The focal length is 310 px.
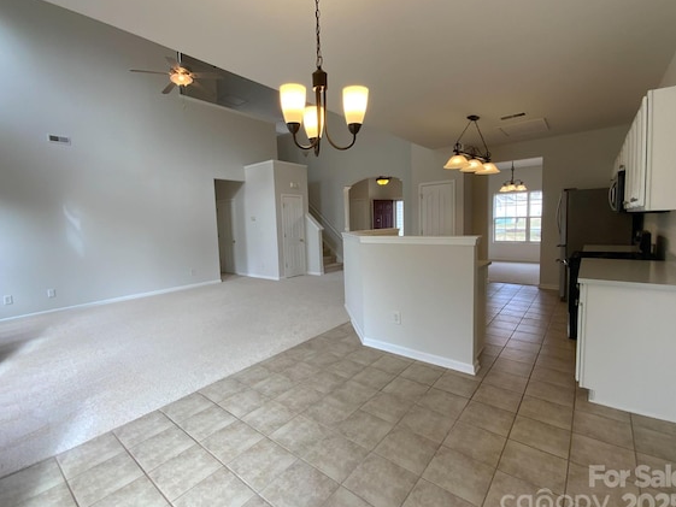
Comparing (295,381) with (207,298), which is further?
(207,298)

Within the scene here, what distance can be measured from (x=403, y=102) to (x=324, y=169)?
543 cm

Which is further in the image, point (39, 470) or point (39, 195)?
point (39, 195)

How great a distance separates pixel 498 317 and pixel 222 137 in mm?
6406

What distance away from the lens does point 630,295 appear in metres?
2.07

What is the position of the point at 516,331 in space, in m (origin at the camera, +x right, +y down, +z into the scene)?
(2.04, 0.90, 3.66)

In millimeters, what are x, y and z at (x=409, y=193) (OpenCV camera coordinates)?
(1665, -1441, 7366)

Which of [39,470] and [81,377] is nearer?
[39,470]

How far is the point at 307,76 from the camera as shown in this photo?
2912 mm

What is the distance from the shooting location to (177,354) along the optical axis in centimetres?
319

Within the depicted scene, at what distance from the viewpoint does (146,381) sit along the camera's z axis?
106 inches

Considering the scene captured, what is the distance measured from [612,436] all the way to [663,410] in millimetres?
462

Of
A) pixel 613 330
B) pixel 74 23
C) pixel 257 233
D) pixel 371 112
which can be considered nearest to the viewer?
pixel 613 330

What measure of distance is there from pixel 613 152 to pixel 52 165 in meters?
8.89

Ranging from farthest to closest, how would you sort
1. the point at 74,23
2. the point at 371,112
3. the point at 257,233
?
the point at 257,233 → the point at 74,23 → the point at 371,112

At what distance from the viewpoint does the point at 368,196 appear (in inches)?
398

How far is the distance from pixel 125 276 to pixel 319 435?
17.3 feet

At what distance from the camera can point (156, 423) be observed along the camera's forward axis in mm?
2104

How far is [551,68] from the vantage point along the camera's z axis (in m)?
2.84

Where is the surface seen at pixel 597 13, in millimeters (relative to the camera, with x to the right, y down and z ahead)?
(1734, -1615, 2104)

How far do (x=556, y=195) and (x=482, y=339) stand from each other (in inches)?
150

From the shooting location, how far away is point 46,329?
4076 mm

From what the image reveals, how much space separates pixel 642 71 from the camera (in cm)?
299
